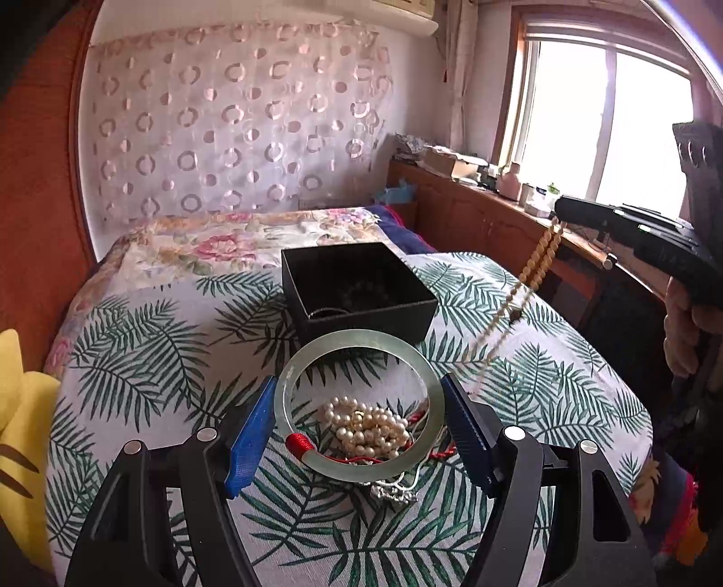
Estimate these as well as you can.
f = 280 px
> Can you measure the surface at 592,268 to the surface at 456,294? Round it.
Straight line: 1.1 meters.
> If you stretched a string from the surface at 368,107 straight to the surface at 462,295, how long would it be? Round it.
About 2.0 meters apart.
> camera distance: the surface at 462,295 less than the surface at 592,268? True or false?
true
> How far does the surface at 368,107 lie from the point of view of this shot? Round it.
1.7 meters from the camera.
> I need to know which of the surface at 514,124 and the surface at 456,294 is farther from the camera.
The surface at 514,124 is more distant.
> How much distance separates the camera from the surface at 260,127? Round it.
It's roughly 1.5 meters from the lens.
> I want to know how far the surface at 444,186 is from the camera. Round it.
It's 1.7 meters away.
